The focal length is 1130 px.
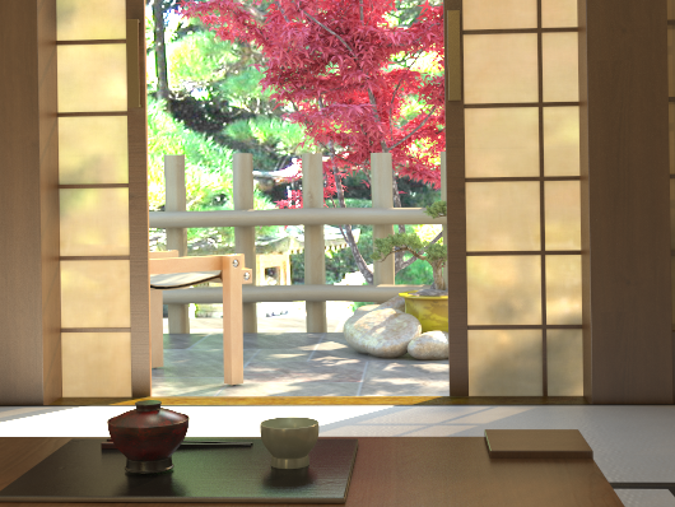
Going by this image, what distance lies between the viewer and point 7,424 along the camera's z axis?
3.43 meters

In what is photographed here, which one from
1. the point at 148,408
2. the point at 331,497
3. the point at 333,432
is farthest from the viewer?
the point at 333,432

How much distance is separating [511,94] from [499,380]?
965 mm

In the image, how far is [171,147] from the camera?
9.83 metres

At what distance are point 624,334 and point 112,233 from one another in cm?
175

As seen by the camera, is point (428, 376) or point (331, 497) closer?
point (331, 497)

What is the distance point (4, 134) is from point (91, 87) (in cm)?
35

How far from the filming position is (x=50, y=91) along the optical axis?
382 cm

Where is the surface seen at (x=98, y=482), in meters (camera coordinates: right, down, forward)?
(-0.28, 0.27, 1.34)

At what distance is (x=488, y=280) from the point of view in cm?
384

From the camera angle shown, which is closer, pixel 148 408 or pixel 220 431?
pixel 148 408

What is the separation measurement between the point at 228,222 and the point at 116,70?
2545 mm

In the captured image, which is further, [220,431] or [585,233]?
[585,233]

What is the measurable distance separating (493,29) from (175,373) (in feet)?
7.21

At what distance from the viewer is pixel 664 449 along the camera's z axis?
9.81 ft

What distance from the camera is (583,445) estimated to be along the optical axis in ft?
4.88

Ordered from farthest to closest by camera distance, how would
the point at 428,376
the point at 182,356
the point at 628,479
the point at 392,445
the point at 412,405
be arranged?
1. the point at 182,356
2. the point at 428,376
3. the point at 412,405
4. the point at 628,479
5. the point at 392,445

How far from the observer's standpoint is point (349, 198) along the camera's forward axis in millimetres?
10026

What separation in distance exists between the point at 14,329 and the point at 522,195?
1.75 metres

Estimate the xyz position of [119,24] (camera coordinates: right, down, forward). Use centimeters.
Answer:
(-76, -79, 387)

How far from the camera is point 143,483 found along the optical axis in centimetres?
134

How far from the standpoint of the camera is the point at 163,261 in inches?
178

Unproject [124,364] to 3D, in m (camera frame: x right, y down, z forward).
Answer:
(-0.74, 0.39, 3.94)
